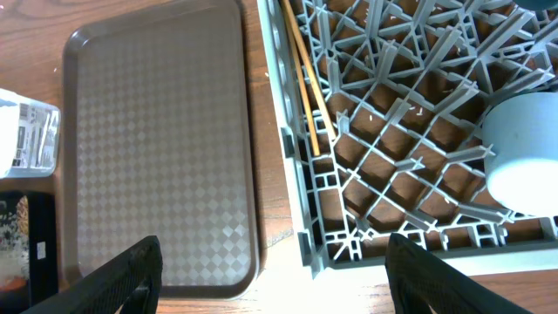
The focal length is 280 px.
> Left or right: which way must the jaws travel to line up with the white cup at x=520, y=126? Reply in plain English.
To line up with the white cup at x=520, y=126, the gripper must shift right.
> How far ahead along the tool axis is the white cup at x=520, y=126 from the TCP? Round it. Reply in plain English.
The fingertips would come level with the white cup at x=520, y=126 after a forward move of 14 cm.
